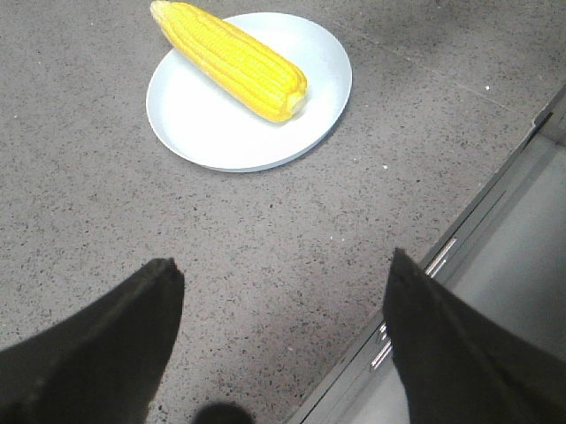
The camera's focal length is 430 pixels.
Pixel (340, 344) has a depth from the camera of 0.281 m.
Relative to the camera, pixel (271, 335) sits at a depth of 0.289 m.
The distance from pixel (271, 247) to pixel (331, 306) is 0.061 m.
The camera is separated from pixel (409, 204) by 0.324 m.
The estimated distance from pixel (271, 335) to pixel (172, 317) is 0.190 m.
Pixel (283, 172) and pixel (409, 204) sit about 0.102 m from each other.
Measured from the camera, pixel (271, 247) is 0.321 m away.
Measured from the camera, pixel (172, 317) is 0.111 m away.
